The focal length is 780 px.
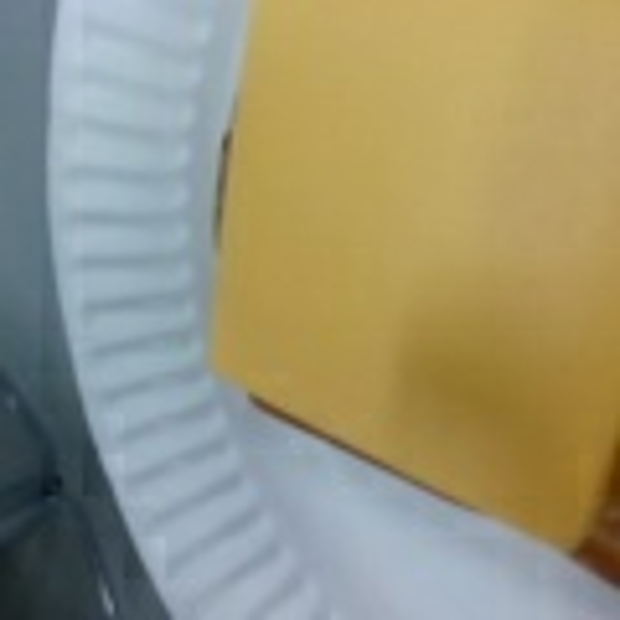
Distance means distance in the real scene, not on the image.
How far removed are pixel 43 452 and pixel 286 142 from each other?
0.130 meters

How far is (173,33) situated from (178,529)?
3.71 inches

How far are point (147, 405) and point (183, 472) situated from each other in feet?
0.051

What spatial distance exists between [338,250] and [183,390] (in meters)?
0.061

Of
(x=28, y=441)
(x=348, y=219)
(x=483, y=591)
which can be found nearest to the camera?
(x=348, y=219)

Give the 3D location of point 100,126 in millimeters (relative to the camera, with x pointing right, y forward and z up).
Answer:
(-45, 150, 40)

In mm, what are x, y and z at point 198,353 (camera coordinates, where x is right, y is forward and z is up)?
(-27, 156, -4)

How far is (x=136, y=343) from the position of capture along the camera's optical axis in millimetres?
158

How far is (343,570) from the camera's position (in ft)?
0.486

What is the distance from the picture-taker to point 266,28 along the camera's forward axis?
0.361 feet

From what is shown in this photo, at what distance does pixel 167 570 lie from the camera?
15.8cm

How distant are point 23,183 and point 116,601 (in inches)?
4.25

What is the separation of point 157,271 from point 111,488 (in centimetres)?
6.9

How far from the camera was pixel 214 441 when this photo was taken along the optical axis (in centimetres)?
15.6

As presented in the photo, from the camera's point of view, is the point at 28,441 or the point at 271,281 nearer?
the point at 271,281

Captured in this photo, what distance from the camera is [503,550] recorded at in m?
0.137

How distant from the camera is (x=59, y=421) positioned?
0.204 meters

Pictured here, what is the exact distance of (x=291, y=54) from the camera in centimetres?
10.9

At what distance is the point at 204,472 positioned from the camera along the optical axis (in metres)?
0.156

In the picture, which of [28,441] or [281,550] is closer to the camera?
[281,550]

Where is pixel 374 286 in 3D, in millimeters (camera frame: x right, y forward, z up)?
(5, 108, 7)

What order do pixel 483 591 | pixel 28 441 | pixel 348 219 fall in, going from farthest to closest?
pixel 28 441
pixel 483 591
pixel 348 219
